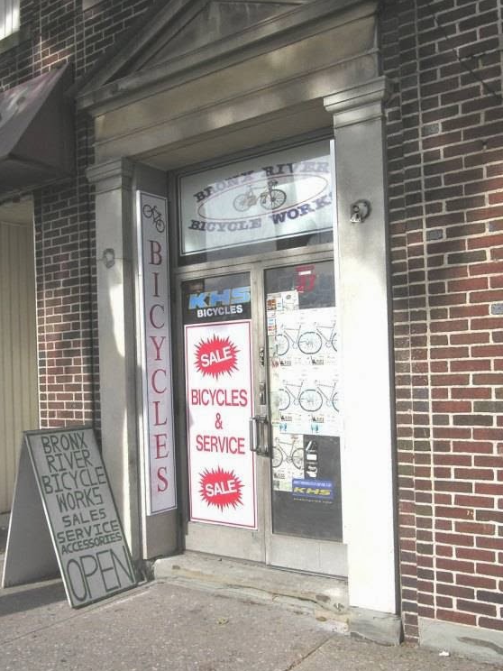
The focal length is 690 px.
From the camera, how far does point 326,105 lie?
14.4 ft

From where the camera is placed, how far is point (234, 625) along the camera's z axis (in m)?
4.27

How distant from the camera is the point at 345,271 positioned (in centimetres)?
427

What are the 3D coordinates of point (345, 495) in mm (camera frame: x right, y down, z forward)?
(571, 973, 4202)

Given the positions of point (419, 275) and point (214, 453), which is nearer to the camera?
point (419, 275)

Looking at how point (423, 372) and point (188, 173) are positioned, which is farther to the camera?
point (188, 173)

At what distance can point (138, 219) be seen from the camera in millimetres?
5481

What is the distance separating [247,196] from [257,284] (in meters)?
0.69

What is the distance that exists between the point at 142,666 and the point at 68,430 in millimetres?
2225

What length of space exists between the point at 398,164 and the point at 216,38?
1746 millimetres

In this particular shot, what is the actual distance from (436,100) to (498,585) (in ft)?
8.84

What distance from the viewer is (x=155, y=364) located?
5493 millimetres

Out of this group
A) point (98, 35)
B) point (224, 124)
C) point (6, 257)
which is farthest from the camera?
point (6, 257)

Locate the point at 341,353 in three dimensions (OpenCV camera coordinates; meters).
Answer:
(0.55, 0.11, 4.29)

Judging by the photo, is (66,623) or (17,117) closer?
(66,623)

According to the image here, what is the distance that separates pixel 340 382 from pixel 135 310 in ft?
6.36

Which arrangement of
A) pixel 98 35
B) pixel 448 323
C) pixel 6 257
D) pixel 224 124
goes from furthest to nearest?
1. pixel 6 257
2. pixel 98 35
3. pixel 224 124
4. pixel 448 323

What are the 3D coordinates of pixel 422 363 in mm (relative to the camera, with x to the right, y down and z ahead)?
(978, 166, 4034)

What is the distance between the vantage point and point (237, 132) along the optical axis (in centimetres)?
501

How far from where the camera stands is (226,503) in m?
5.33

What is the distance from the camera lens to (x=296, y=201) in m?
5.06

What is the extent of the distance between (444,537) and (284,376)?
5.49 feet

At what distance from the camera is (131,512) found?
5.32m
